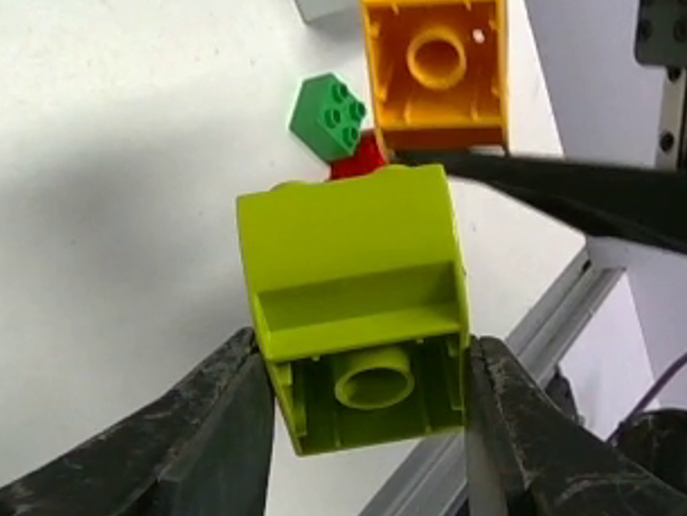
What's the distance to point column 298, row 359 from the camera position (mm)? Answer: about 136 millimeters
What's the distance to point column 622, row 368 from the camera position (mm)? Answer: about 790 millimeters
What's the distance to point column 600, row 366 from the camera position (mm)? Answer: about 750 millimeters
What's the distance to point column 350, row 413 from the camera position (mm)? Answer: about 153 millimeters
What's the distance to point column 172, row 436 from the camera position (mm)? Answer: about 99 millimeters
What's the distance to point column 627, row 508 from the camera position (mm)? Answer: about 75 millimeters
